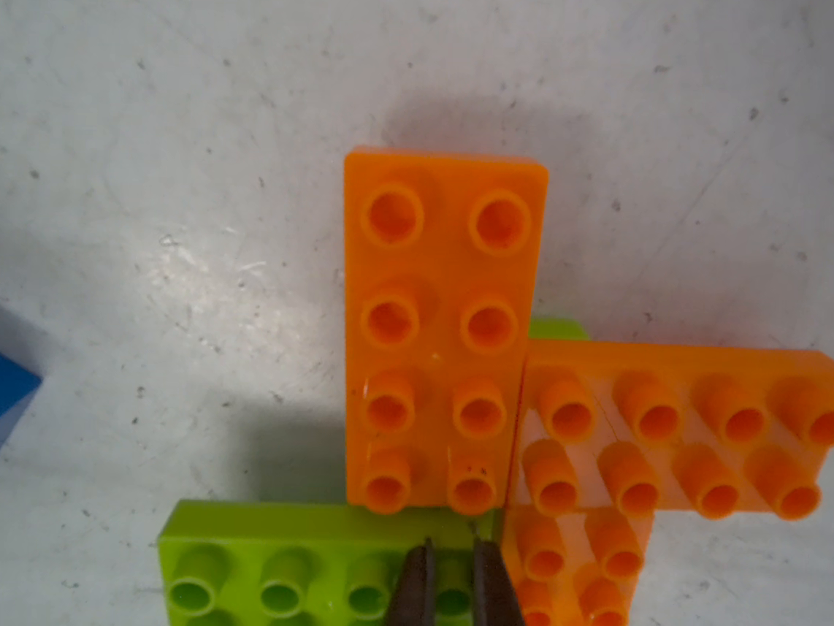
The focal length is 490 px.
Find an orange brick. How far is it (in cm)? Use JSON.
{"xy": [702, 429], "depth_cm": 9.5}
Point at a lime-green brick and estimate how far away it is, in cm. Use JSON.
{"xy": [278, 575], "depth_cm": 9.1}
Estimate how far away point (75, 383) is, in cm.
10.5
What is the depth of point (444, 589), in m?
0.094
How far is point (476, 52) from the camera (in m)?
0.088
